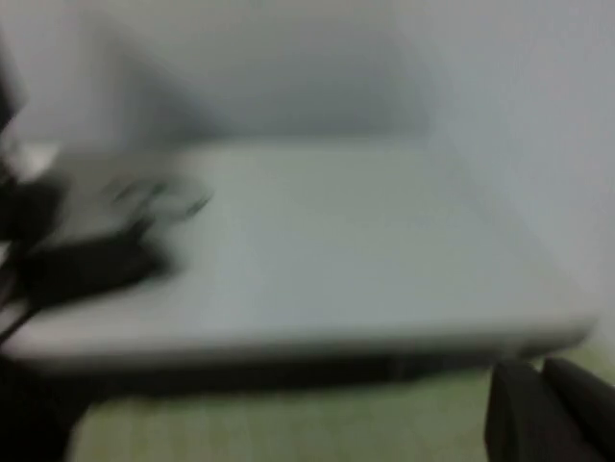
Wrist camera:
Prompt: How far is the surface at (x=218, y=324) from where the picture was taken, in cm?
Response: Estimated at 68.3 centimeters.

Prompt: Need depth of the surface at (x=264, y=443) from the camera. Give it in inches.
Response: It's roughly 24.2 inches from the lens.

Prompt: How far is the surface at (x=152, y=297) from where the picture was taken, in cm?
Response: The depth is 71.7 centimeters.

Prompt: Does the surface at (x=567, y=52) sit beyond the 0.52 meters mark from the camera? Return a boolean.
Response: true

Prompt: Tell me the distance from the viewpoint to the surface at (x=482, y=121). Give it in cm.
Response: I'd estimate 86.0 centimeters.

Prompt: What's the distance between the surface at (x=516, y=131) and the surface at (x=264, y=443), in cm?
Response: About 50.4 centimeters, straight-line.

